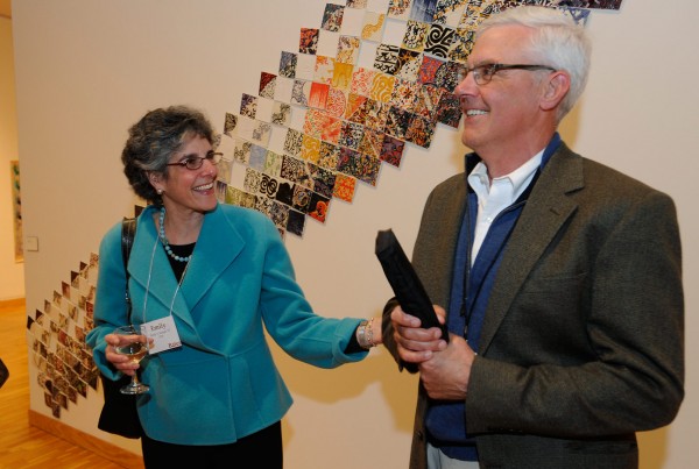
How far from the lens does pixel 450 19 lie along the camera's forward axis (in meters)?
2.20

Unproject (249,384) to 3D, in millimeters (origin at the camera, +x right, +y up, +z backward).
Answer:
(-332, -500, -1892)

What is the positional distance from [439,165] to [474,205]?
0.85 m

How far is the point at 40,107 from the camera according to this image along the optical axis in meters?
3.62

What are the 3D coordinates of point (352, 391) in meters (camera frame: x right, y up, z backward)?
(0.01, -0.74, -2.66)

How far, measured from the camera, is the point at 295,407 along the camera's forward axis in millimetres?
2877

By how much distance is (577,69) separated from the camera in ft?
4.48

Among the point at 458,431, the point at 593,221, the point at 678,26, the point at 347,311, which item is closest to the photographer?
the point at 593,221

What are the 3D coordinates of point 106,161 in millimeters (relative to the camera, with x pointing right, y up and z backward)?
(-1439, 435, -3365)

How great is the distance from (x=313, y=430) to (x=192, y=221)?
1.38 m

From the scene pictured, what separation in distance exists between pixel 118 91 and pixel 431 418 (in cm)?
271

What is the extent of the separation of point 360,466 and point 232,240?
1.39m

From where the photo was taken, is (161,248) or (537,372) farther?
(161,248)

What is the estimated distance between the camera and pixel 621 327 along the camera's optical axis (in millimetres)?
1089

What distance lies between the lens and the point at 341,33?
2486mm

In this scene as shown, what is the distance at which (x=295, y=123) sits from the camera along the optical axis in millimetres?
2689

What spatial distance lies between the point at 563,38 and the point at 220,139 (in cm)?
199

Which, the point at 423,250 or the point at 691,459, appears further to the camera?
the point at 691,459

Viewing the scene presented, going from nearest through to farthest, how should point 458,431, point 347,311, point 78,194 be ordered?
point 458,431, point 347,311, point 78,194

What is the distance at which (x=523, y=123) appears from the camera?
1362mm

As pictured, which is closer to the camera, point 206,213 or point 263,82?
point 206,213

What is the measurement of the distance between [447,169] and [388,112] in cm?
36

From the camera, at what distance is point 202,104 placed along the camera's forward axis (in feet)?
9.74
